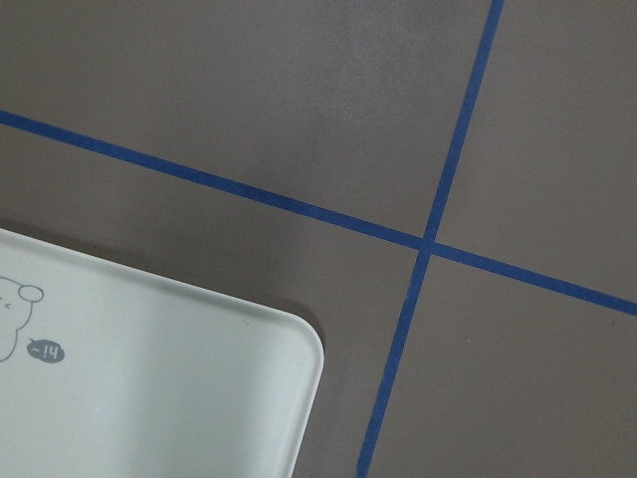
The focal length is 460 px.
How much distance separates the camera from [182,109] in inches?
14.26

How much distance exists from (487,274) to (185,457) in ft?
0.900

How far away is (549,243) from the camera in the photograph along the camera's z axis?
371mm

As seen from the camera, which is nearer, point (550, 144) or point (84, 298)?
point (84, 298)

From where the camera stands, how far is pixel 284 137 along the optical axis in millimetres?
365

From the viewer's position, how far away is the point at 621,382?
37.0 centimetres

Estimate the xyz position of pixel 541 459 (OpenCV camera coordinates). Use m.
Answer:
(0.178, 0.177, 0.364)

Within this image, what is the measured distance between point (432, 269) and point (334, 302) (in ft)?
0.270

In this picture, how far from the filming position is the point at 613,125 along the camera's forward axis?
378 mm

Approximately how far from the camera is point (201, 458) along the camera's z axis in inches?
13.76

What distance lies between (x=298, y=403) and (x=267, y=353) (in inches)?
1.81

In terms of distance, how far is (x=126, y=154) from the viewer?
0.358 m

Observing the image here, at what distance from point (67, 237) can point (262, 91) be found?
0.190 meters

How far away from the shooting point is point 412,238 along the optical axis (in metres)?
0.366

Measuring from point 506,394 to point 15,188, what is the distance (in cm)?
41.7

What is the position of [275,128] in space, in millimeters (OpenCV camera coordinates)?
(-35, -86, 365)

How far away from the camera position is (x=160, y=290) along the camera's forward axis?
353mm

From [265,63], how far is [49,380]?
0.296m

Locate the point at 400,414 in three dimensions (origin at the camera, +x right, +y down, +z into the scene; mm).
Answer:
(64, 139, 361)
